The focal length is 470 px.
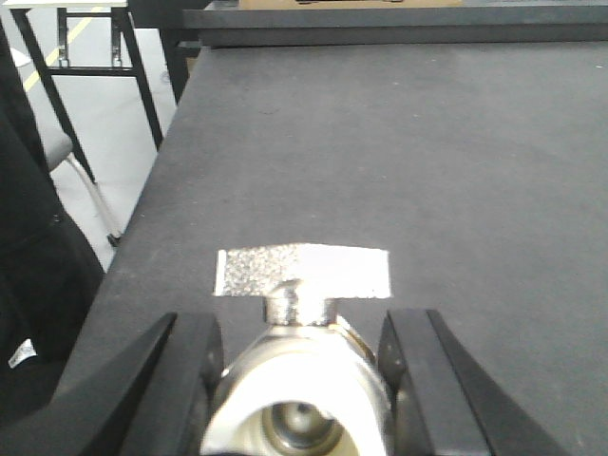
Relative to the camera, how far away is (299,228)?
22.05 inches

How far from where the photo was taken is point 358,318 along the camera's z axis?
1.662 ft

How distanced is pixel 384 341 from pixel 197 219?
1.611ft

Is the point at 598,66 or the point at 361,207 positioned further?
the point at 598,66

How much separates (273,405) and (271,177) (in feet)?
1.80

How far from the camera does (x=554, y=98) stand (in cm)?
77.1

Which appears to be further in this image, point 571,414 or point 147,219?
point 147,219

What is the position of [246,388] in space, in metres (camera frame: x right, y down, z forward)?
(-0.009, 0.036, 0.095)

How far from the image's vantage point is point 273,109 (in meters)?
0.78

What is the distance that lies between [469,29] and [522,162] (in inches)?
16.23

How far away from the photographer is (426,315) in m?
0.10

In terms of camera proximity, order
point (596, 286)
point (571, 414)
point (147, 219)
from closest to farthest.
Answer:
point (571, 414), point (596, 286), point (147, 219)

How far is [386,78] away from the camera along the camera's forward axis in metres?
0.84

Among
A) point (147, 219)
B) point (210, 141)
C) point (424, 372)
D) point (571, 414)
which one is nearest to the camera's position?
point (424, 372)

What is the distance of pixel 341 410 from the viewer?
9.1cm

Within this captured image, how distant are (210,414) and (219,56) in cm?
91.8

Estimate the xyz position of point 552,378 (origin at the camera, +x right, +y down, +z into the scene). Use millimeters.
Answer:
(218, 144, 397)

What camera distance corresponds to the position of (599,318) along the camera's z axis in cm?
44.3

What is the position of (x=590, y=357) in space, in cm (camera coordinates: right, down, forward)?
(25.8, 13.1, 41.0)

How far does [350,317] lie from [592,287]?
24.5 centimetres

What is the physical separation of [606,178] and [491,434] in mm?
666

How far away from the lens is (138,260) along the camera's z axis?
1.718ft
